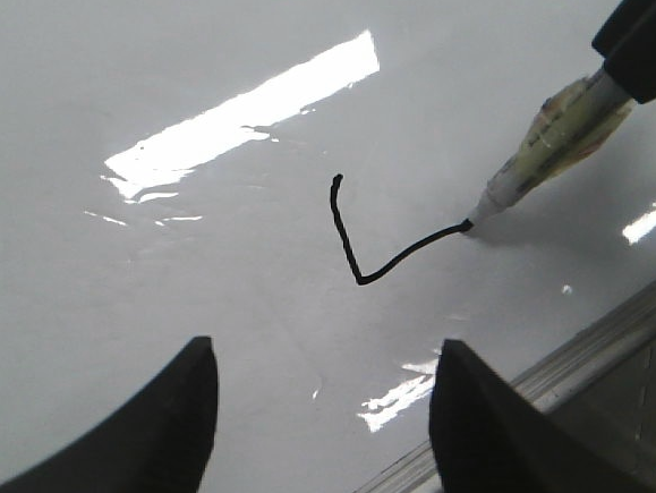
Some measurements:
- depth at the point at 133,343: 22.3 cm
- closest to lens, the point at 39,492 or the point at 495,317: The point at 39,492
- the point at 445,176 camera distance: 26.8 cm
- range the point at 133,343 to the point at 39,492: 16.6 cm
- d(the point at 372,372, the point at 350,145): 10.4 cm
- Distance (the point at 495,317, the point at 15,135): 22.2 cm
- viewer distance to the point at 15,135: 23.3 cm
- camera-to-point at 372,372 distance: 23.9 cm
